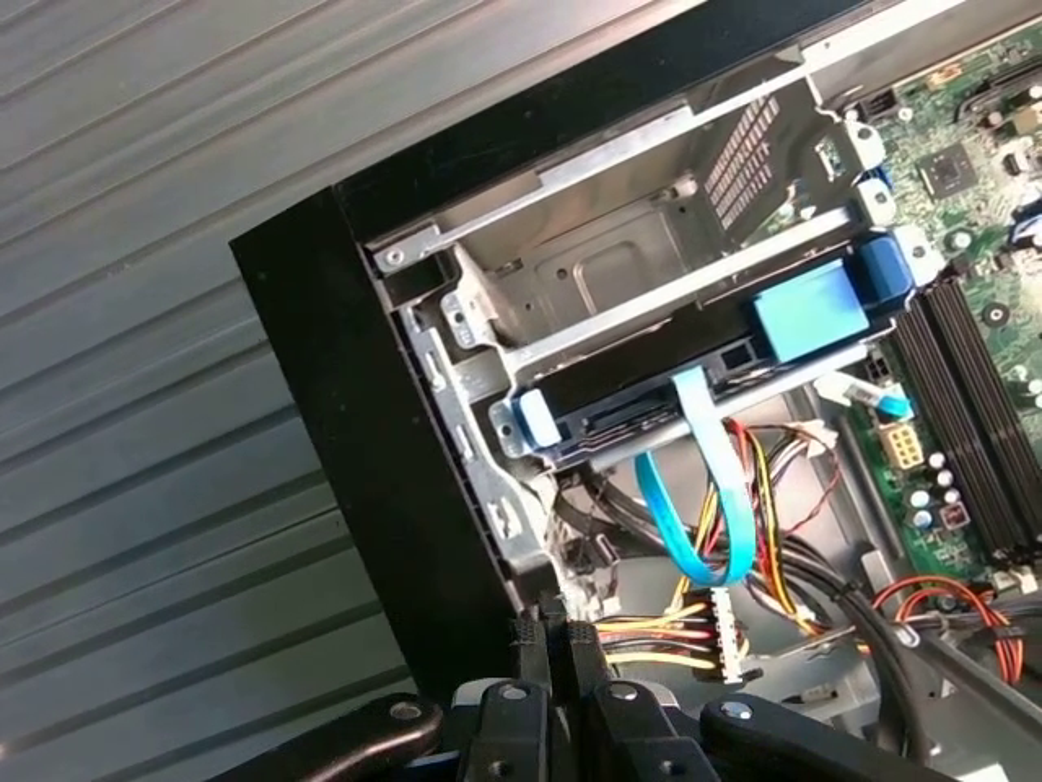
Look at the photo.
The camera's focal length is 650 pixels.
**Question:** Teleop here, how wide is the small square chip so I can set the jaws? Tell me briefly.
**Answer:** The real-world width of the small square chip is close to 2.3cm.

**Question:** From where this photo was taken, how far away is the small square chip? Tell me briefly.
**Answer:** From the viewpoint of this photo, the small square chip is 30.5cm away.

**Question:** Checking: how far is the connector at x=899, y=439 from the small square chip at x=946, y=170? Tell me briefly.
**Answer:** Straight-line distance, the connector at x=899, y=439 to the small square chip at x=946, y=170: 13.1cm.

